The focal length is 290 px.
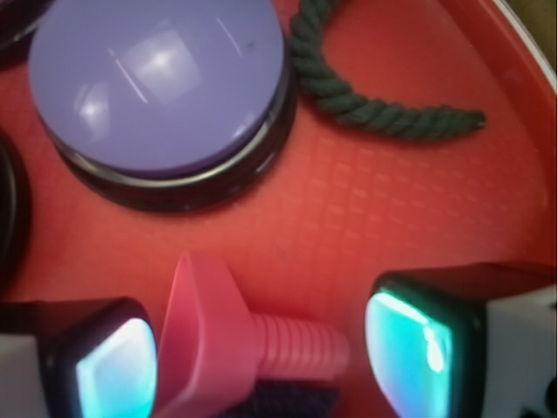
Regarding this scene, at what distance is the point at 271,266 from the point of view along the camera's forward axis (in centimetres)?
10.4

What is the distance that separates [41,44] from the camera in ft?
0.235

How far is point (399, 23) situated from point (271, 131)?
0.092m

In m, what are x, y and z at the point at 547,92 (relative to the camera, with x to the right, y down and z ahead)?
(0.129, -0.055, 0.114)

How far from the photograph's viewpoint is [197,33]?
7.5cm

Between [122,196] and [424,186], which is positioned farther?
[424,186]

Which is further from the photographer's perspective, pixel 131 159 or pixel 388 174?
pixel 388 174

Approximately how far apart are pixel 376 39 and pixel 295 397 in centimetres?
14.5

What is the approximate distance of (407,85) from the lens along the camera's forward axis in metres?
0.119

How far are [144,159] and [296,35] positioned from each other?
0.245 feet

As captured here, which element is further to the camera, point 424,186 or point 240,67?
point 424,186

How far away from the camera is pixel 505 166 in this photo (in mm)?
120

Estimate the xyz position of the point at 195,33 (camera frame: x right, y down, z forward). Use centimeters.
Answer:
(-1.9, -4.9, 7.5)

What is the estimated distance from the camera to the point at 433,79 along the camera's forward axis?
0.121 metres

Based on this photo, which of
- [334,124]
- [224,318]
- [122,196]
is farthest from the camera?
[334,124]

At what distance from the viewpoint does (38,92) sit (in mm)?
70

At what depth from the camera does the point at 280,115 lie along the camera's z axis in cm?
8.9

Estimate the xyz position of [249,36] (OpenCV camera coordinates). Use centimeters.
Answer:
(-0.4, -4.9, 7.7)

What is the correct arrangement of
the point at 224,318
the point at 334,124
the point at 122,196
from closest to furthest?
the point at 224,318
the point at 122,196
the point at 334,124

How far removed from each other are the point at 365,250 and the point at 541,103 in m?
0.110

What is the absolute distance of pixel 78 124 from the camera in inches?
2.77

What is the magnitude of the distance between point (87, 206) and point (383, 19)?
14.5 centimetres

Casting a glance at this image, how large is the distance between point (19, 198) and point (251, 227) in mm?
81
